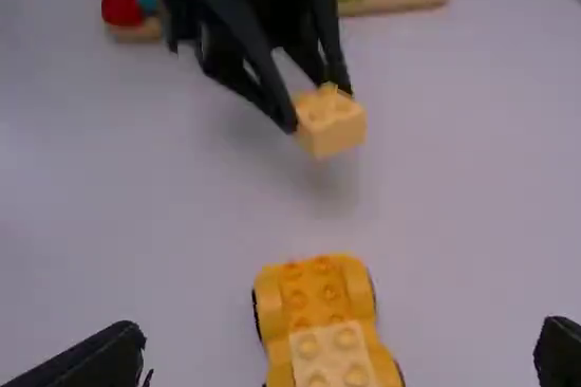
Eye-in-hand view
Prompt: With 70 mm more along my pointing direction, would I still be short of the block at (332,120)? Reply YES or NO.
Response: YES

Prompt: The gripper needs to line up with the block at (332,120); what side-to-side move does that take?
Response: Left by 5 mm

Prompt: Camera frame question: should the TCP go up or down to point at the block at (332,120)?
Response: Up

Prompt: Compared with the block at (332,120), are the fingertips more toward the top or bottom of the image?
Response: Bottom

